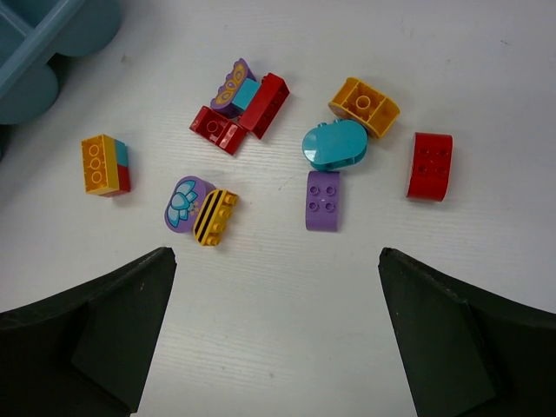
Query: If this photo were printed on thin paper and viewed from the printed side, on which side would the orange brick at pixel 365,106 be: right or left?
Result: Right
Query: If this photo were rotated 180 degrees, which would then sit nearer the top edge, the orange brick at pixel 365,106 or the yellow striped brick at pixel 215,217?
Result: The yellow striped brick
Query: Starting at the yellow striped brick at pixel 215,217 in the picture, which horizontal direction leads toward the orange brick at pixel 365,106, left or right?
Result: Right
